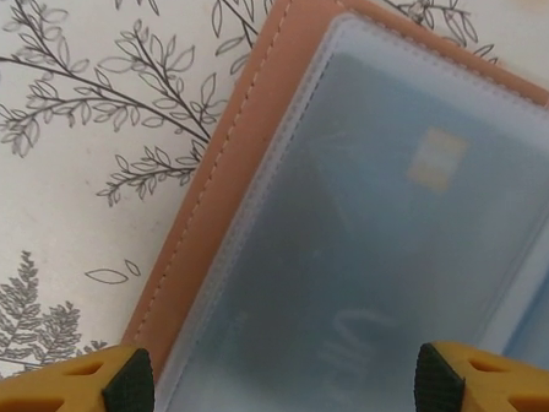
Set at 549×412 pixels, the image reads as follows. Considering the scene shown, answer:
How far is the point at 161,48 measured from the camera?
0.10 metres

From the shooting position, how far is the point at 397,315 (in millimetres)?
101

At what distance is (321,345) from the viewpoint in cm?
10.3

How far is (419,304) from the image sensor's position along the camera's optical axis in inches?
3.93

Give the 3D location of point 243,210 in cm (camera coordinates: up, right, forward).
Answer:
(-0.1, -0.7, 10.2)

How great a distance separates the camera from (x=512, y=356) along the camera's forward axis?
0.10 meters

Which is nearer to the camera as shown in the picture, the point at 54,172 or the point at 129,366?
the point at 129,366

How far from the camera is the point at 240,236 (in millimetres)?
100

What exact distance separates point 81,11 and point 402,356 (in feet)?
0.32

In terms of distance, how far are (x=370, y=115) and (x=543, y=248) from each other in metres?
0.04

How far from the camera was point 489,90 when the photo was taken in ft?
0.30

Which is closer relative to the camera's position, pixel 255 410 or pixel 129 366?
pixel 129 366

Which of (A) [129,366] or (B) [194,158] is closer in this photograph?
(A) [129,366]

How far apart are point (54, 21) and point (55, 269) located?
2.13 inches

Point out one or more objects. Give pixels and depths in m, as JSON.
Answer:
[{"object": "credit card", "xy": [379, 217], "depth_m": 0.097}, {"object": "open card holder", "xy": [233, 174], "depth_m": 0.103}]

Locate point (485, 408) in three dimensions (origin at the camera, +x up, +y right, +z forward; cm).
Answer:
(-2.8, 2.9, 6.6)

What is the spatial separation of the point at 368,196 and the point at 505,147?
0.03 meters

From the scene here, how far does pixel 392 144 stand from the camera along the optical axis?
0.306 feet
